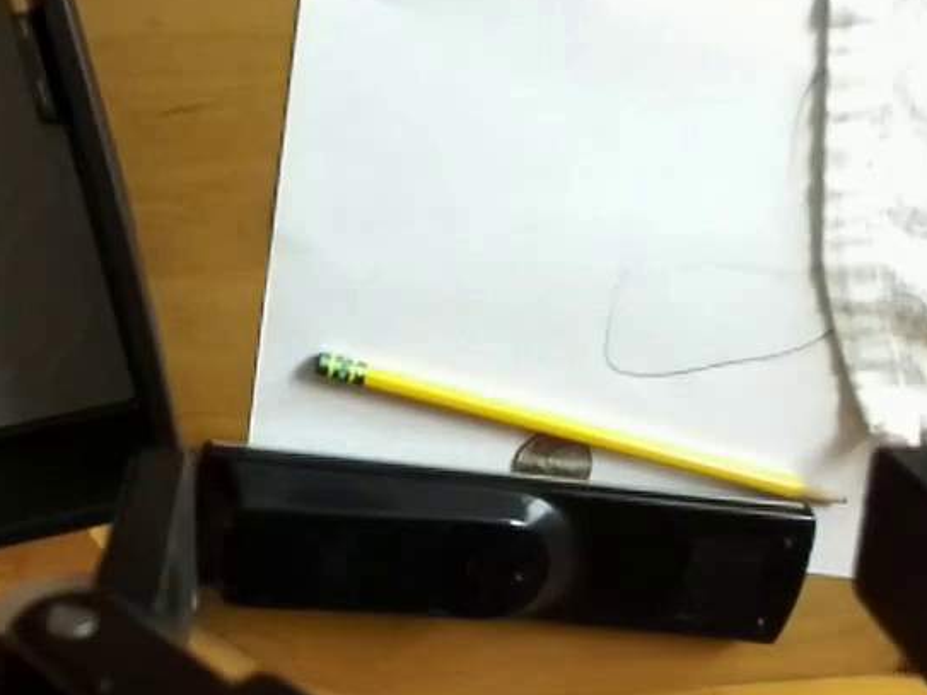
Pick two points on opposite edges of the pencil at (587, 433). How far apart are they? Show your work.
True span ≈ 17.1 cm
Endpoints: (313, 362), (841, 500)
Apparent span = √((841 − 313)² + (500 − 362)²) = 546 px
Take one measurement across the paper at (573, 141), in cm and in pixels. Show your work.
True span ≈ 14.7 cm
Endpoints: (287, 108), (811, 170)
Apparent span = √((811 − 287)² + (170 − 108)²) = 528 px
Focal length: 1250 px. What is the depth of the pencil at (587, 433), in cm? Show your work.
Distance = focal length × true span / apparent span = 1250 × 17.1 / 546 = 39.1 cm
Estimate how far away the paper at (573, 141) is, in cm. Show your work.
Distance = focal length × true span / apparent span = 1250 × 14.7 / 528 = 34.8 cm
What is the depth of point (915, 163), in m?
0.347
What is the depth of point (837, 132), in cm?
34.4
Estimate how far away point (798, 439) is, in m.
0.383
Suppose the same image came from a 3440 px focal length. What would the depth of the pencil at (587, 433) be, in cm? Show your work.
Distance = focal length × true span / apparent span = 3440 × 17.1 / 546 = 107.7 cm
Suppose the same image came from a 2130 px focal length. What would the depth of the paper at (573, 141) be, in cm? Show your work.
Distance = focal length × true span / apparent span = 2130 × 14.7 / 528 = 59.3 cm
